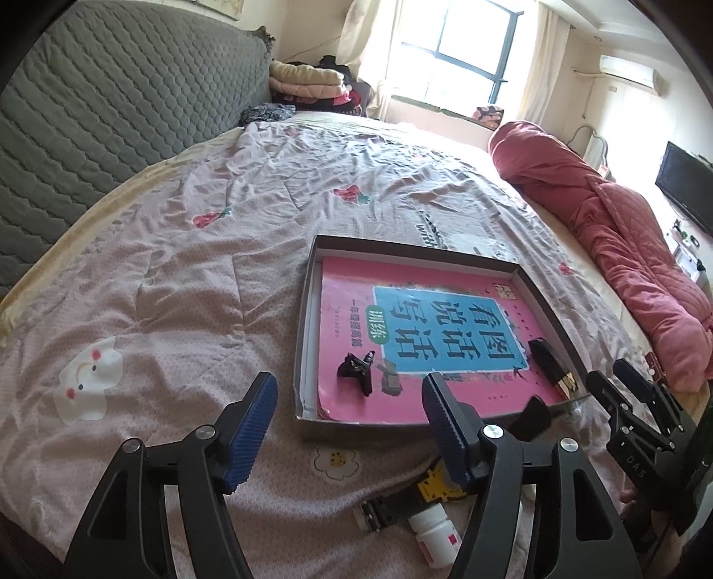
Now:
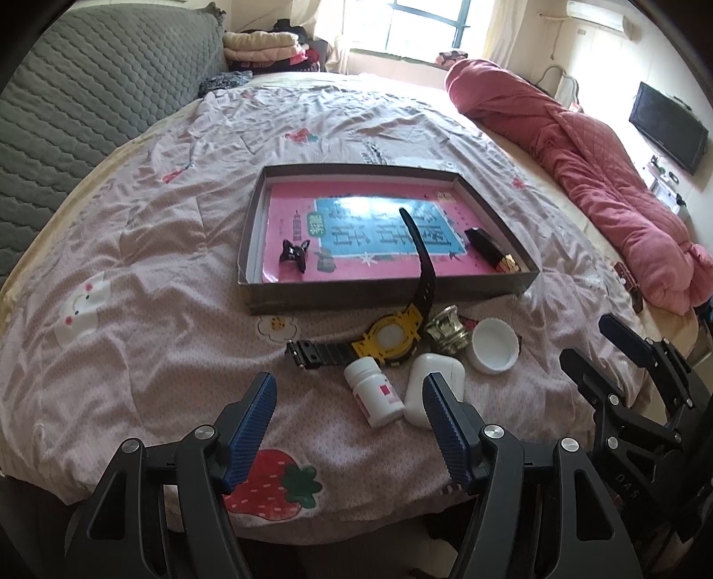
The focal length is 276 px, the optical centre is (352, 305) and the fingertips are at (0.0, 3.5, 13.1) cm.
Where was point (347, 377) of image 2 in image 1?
[413, 524]
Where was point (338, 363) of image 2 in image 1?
[405, 511]
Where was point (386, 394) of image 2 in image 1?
[453, 543]
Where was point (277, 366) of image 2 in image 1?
[341, 518]
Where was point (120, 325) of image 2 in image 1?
[135, 420]
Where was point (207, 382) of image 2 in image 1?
[258, 525]
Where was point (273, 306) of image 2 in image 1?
[332, 436]
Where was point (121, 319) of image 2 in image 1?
[136, 411]
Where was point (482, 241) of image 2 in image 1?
[545, 355]
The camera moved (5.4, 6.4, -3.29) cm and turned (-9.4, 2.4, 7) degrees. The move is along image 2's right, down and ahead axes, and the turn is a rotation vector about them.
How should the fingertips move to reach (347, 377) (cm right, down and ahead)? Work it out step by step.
In image 1: (413, 524)
Lens distortion: too large to triangulate
Depth ≈ 19.2 cm
Right of the camera = (x − centre x) × depth / focal length = (347 − 352) × 19.2 / 276 = -0.3 cm
Down from the camera = (y − centre y) × depth / focal length = (377 − 305) × 19.2 / 276 = 5.0 cm
Offset = (right, down, depth) − fingertips = (-0.3, 5.0, 19.2) − (0.0, 3.5, 13.1) = (-0.3, 1.5, 6.1) cm
Would closing now pinch that exact spot? no
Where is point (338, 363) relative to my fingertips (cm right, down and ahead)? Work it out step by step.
In image 1: (405, 511)
Lens distortion: too large to triangulate
Depth ≈ 19.3 cm
Right of the camera = (x − centre x) × depth / focal length = (338 − 352) × 19.3 / 276 = -1.0 cm
Down from the camera = (y − centre y) × depth / focal length = (363 − 305) × 19.3 / 276 = 4.1 cm
Offset = (right, down, depth) − fingertips = (-1.0, 4.1, 19.3) − (0.0, 3.5, 13.1) = (-1.0, 0.6, 6.2) cm
Would closing now pinch that exact spot? no
